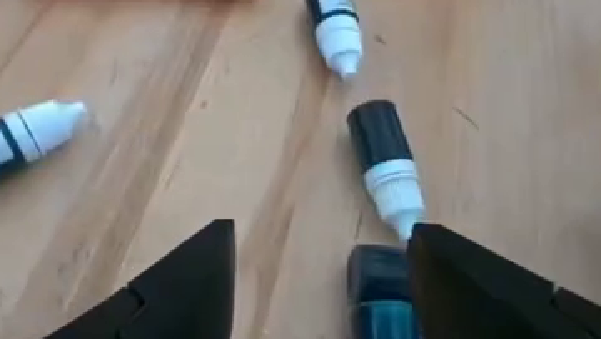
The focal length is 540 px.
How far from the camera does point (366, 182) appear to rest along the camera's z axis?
0.186m

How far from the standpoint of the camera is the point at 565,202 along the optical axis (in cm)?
20.2

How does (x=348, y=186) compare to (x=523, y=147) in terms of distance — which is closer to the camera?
(x=348, y=186)

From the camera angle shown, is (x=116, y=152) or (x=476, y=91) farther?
(x=476, y=91)

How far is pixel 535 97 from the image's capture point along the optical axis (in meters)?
0.226

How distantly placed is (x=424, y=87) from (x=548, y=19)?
0.264ft

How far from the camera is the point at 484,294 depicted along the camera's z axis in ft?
0.254

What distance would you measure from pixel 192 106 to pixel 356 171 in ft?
0.213

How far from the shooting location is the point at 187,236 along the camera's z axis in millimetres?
173

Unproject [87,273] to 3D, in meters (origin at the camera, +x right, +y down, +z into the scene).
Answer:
(-0.065, 0.032, 0.162)

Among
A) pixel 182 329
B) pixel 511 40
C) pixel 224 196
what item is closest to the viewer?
pixel 182 329

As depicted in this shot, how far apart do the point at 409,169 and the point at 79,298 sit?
111mm

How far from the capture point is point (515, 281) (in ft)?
0.261

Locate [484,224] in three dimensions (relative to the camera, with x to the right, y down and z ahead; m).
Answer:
(0.064, 0.019, 0.192)

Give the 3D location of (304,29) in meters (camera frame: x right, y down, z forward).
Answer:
(0.001, -0.060, 0.227)

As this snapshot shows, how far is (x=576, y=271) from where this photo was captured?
0.618 feet

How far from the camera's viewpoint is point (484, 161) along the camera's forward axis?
206mm

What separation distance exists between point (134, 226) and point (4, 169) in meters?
0.044

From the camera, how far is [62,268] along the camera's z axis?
16.2 centimetres

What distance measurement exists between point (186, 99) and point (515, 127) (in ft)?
0.421

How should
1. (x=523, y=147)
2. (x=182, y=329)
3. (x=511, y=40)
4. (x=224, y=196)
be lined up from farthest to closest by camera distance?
(x=511, y=40) > (x=523, y=147) > (x=224, y=196) > (x=182, y=329)

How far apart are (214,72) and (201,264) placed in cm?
13.8

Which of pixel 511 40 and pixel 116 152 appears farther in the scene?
pixel 511 40
